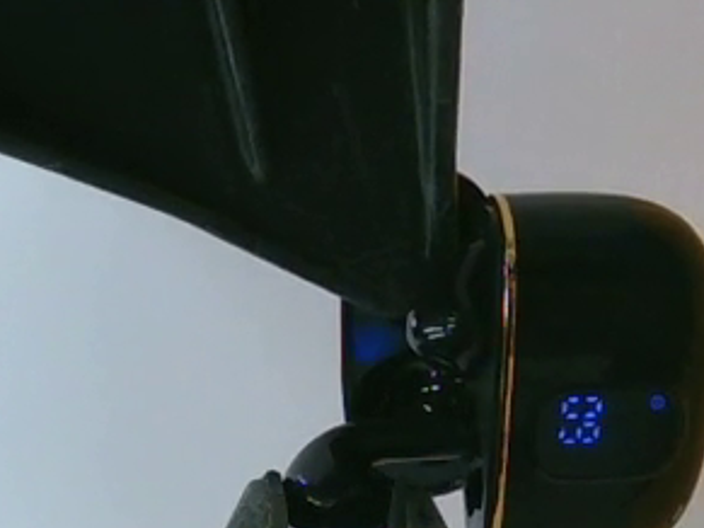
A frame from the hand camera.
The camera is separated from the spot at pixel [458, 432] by 15 cm.
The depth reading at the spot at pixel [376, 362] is 15 cm.
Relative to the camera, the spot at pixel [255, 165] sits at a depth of 13 cm.
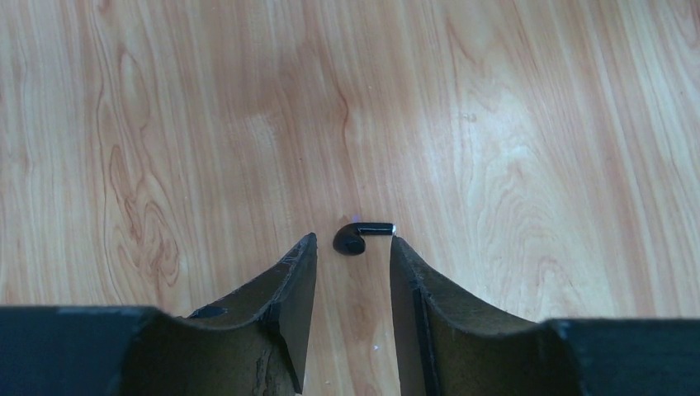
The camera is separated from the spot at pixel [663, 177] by 17 cm.
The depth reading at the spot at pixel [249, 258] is 19 cm.
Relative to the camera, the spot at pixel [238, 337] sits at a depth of 4 cm.
